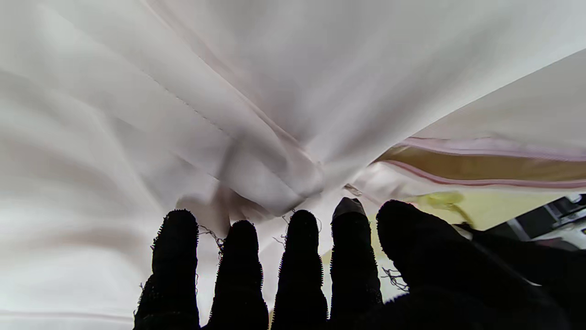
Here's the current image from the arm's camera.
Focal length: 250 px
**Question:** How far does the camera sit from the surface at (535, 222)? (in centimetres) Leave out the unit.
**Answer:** 201.8

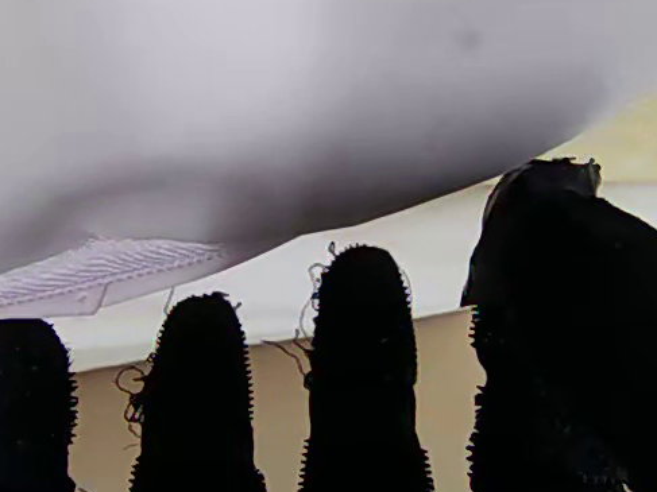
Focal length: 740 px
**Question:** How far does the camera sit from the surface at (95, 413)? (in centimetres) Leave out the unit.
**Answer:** 28.5

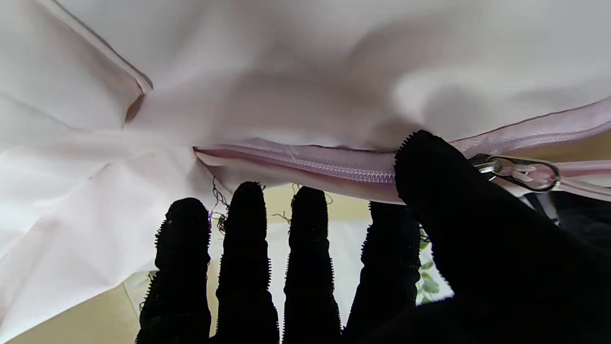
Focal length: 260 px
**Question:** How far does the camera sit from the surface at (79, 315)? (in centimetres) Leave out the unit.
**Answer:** 29.3

